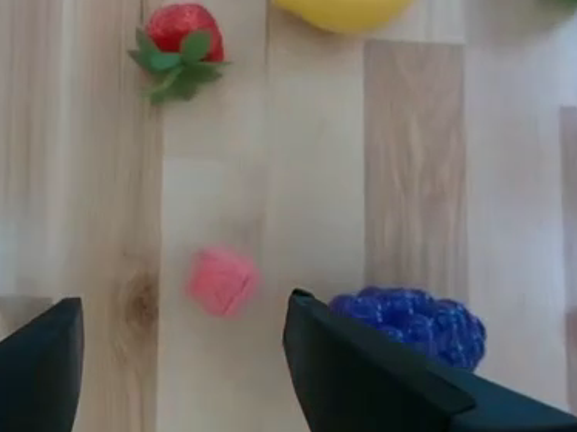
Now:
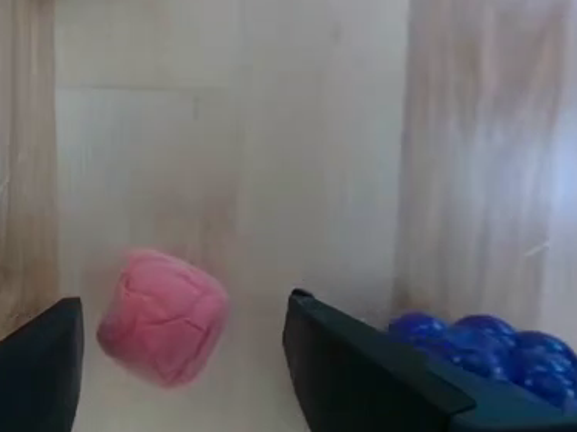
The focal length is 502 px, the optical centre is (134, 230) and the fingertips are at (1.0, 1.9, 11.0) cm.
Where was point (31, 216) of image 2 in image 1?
[146, 226]
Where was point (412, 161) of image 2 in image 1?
[372, 198]
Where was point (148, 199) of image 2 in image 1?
[213, 217]
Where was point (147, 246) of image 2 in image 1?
[211, 242]
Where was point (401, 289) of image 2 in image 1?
[369, 272]
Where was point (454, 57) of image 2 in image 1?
[394, 138]
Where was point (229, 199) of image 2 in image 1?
[259, 218]
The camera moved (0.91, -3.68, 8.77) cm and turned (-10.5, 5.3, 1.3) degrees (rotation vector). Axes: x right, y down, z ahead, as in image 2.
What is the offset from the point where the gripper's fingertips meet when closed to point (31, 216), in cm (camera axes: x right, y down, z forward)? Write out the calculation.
Match in image 1: (146, 226)
Lens distortion: small
With the camera's turn undone = (146, 226) rotated by (10.5, -5.3, -1.3) degrees = (98, 133)
Disparity in y = 133 - 216 = -83 px
Pixels from centre = 133 - 230 = -97 px
Depth = (focal length · move down - pixels from centre · move ahead) / disparity = (502 · (-3.68) - (-97) · 8.77) / (-83) = (-1847.36 - (-850.69)) / (-83) = -996.67 / (-83) = 12.0 cm
Right of the camera = (x - centre x) · depth / focal length = (31 - 134) · 12.0 / 502 = -2.5 cm
Down from the camera = (y - centre y) · depth / focal length = (216 - 230) · 12.0 / 502 = -0.3 cm
Offset = (right, down, depth) - fingertips = (-2.5, -0.3, 12.0) - (1.0, 1.9, 11.0) = (-3.5, -2.2, 1.0) cm
Would closing now pinch that exact spot? no
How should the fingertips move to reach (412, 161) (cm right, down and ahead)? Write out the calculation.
Match in image 1: (372, 198)
Lens distortion: small
With the camera's turn undone = (372, 198) rotated by (10.5, -5.3, -1.3) degrees = (321, 102)
Disparity in x = 321 - 412 = -91 px
Pixels from centre = 321 - 134 = 187 px
Depth = (focal length · move right - pixels from centre · move ahead) / disparity = (502 · 0.91 - 187 · 8.77) / (-91) = (456.82 - 1639.99) / (-91) = -1183.17 / (-91) = 13.0 cm
Right of the camera = (x - centre x) · depth / focal length = (412 - 134) · 13.0 / 502 = 7.2 cm
Down from the camera = (y - centre y) · depth / focal length = (161 - 230) · 13.0 / 502 = -1.8 cm
Offset = (right, down, depth) - fingertips = (7.2, -1.8, 13.0) - (1.0, 1.9, 11.0) = (6.2, -3.7, 2.0) cm
Would closing now pinch that exact spot? no
